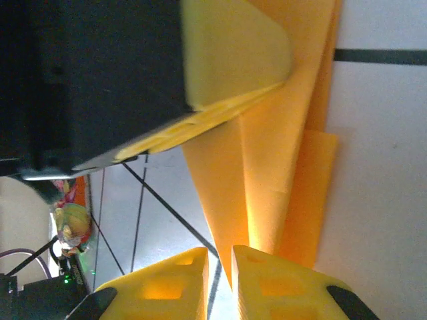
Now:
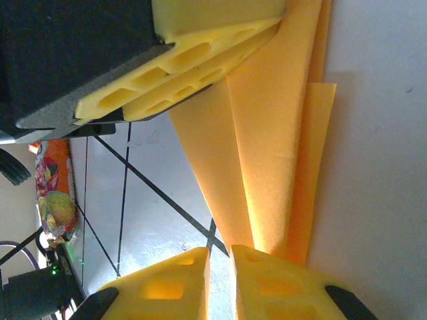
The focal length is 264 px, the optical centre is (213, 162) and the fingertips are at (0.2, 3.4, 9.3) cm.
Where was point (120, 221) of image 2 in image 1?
[134, 236]
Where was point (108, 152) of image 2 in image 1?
[126, 171]
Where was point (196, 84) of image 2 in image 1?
[213, 124]
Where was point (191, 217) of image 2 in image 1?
[203, 238]
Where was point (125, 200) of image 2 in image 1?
[140, 216]
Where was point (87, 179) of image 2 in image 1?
[103, 194]
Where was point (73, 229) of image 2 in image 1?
[88, 240]
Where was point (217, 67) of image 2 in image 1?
[231, 111]
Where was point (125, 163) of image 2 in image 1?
[142, 182]
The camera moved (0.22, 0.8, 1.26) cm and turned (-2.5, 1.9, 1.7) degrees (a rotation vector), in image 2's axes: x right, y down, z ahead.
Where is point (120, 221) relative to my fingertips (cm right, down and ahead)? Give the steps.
In image 1: (134, 236)
Lens distortion: small
Corrected for the turn = (134, 236) rotated by (2.5, -1.9, -1.7) degrees = (127, 227)
Shift in x = 127 - 120 = 7 px, too small to triangulate
Depth ~ 21.1 cm
Right of the camera = (x - centre x) * depth / focal length = (120 - 213) * 21.1 / 264 = -7.4 cm
Down from the camera = (y - centre y) * depth / focal length = (221 - 162) * 21.1 / 264 = 4.7 cm
Offset = (right, down, depth) - fingertips = (-7.4, 4.7, 21.1) - (0.2, 3.4, 9.3) = (-7.6, 1.3, 11.8) cm
Between the fingers? no
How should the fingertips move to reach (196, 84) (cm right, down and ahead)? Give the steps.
In image 1: (213, 124)
Lens distortion: small
Corrected for the turn = (213, 124) rotated by (2.5, -1.9, -1.7) degrees = (203, 112)
Shift in y = 112 - 84 = 28 px
Pixels from centre = 112 - 162 = -50 px
Depth = (focal length * move down - pixels from centre * move ahead) / shift = (264 * 0.8 - (-50) * 1.26) / 28 = (211.2 - (-63)) / 28 = 274.2 / 28 = 9.8 cm
Right of the camera = (x - centre x) * depth / focal length = (196 - 213) * 9.8 / 264 = -0.6 cm
Down from the camera = (y - centre y) * depth / focal length = (84 - 162) * 9.8 / 264 = -2.9 cm
Offset = (right, down, depth) - fingertips = (-0.6, -2.9, 9.8) - (0.2, 3.4, 9.3) = (-0.8, -6.3, 0.5) cm
Between the fingers? no
